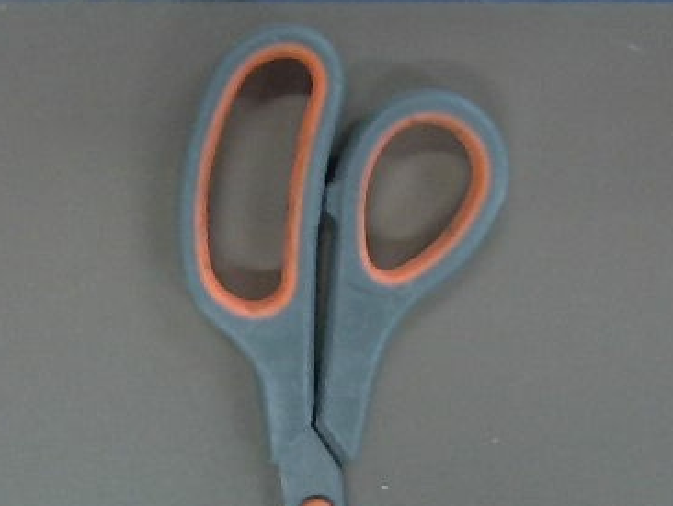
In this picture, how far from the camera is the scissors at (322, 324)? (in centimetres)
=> It's roughly 21.3 centimetres from the lens.
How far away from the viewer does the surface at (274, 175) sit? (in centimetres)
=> Approximately 21.0 centimetres.
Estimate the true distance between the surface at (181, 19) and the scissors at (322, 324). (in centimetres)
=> I get 8.1 centimetres.
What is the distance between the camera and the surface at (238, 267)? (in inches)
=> The surface at (238, 267) sits about 8.3 inches away.
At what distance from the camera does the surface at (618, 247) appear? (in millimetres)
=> Depth: 227 millimetres.
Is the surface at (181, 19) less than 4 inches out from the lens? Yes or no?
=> No.
